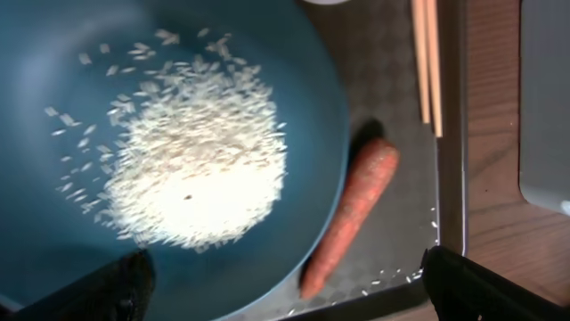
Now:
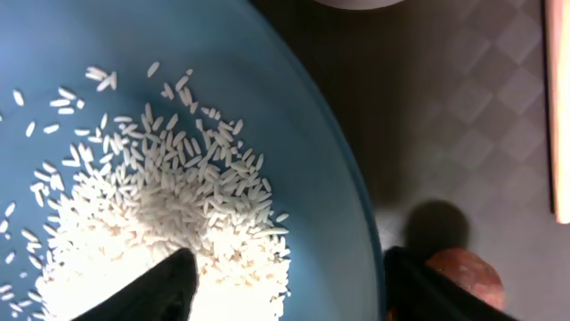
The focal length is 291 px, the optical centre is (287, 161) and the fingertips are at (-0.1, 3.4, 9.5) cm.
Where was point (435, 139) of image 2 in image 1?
[363, 79]
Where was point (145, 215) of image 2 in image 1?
[196, 126]
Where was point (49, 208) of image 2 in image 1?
[120, 127]
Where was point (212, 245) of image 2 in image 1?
[240, 142]
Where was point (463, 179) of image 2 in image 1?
[378, 102]
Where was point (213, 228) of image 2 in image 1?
[240, 132]
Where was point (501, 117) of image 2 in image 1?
[394, 68]
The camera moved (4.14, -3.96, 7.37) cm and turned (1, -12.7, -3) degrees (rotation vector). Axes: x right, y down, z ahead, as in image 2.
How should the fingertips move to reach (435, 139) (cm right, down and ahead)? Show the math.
Same point in image 1: (363, 79)
Lens distortion: small
With the camera's turn undone = (363, 79) rotated by (-1, 12.7, 3) degrees = (441, 84)
Shift in y = 84 - 139 = -55 px
Pixels from centre = 84 - 161 = -77 px
Depth = (focal length * move down - pixels from centre * move ahead) / shift = (291 * (-3.96) - (-77) * 7.37) / (-55) = (-1152.36 - (-567.49)) / (-55) = -584.87 / (-55) = 10.6 cm
Right of the camera = (x - centre x) * depth / focal length = (435 - 287) * 10.6 / 291 = 5.4 cm
Down from the camera = (y - centre y) * depth / focal length = (139 - 161) * 10.6 / 291 = -0.8 cm
Offset = (right, down, depth) - fingertips = (5.4, -0.8, 10.6) - (-0.1, 3.4, 9.5) = (5.5, -4.2, 1.1) cm
Would closing now pinch that exact spot? no
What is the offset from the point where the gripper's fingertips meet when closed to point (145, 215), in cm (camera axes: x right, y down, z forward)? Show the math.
Same point in image 1: (196, 126)
Lens distortion: small
With the camera's turn undone = (196, 126) rotated by (-1, 12.7, 3) degrees = (265, 130)
Shift in x = 265 - 145 = 120 px
Pixels from centre = 265 - 287 = -22 px
Depth = (focal length * move right - pixels from centre * move ahead) / shift = (291 * 4.14 - (-22) * 7.37) / 120 = (1204.74 - (-162.14)) / 120 = 1366.88 / 120 = 11.4 cm
Right of the camera = (x - centre x) * depth / focal length = (145 - 287) * 11.4 / 291 = -5.6 cm
Down from the camera = (y - centre y) * depth / focal length = (215 - 161) * 11.4 / 291 = 2.1 cm
Offset = (right, down, depth) - fingertips = (-5.6, 2.1, 11.4) - (-0.1, 3.4, 9.5) = (-5.5, -1.3, 1.9) cm
Would closing now pinch that exact spot? no
